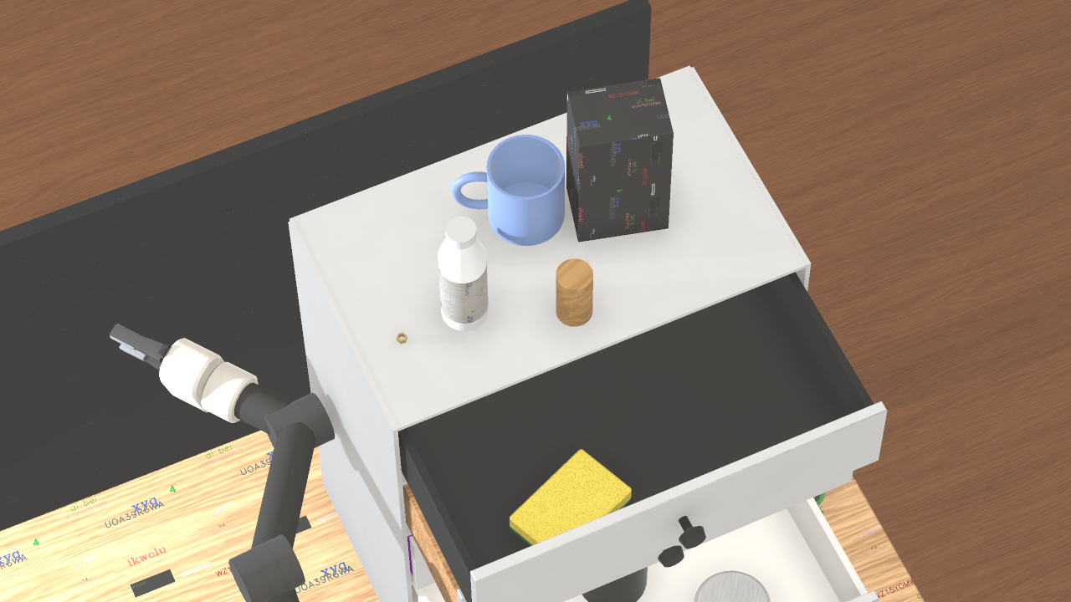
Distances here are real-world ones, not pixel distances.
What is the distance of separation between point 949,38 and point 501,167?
2.14 meters

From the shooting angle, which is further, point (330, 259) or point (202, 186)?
point (202, 186)

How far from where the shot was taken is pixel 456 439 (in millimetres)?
3269

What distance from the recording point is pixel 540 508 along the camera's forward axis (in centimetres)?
319.9

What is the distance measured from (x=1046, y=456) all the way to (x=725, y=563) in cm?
138.8

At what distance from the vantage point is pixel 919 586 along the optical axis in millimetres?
4726

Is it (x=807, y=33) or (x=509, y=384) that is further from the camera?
(x=807, y=33)

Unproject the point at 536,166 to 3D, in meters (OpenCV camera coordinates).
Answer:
(0.001, -0.138, 3.270)

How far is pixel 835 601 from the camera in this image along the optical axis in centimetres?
354.6

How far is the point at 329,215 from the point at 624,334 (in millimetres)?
334

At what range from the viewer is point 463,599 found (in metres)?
3.19

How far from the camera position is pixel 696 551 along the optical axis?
140.95 inches

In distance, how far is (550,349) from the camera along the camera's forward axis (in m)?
3.20

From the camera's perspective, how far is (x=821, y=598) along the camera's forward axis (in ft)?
11.64

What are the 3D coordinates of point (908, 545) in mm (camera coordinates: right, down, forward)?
(557, 366, 4762)

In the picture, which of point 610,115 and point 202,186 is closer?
point 610,115

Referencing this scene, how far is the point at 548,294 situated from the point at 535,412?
0.13m
